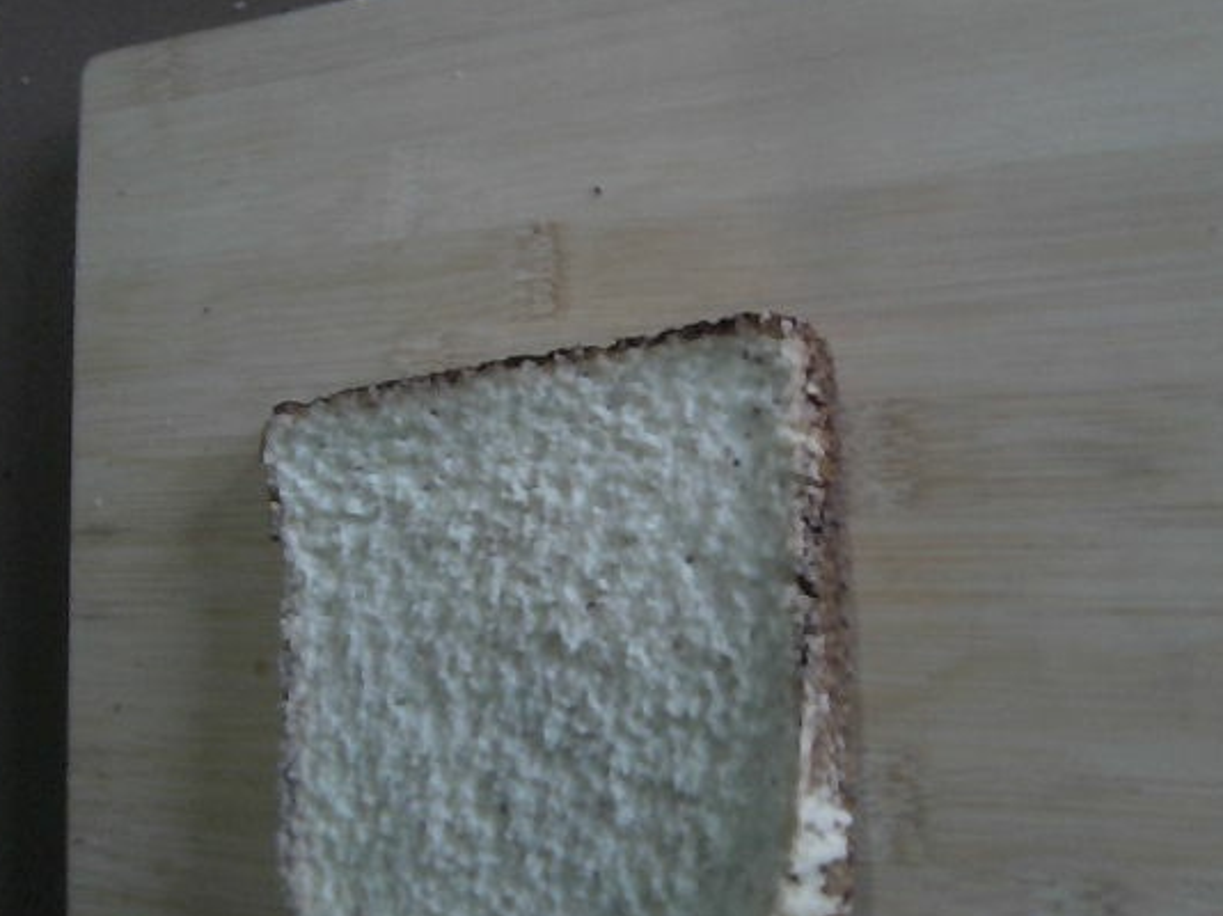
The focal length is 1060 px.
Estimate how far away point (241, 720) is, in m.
0.216
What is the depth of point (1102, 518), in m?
0.168
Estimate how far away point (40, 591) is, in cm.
24.5
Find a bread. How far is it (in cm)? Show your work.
Pixel: (566, 662)
Opposite edges: (284, 673), (845, 650)
Span in the image = √((845 − 284)² + (673 − 650)²) = 561 px
Physical span ≈ 8.9 cm
Distance = focal length × physical span / span in the image = 1060 × 8.9 / 561 = 16.8 cm
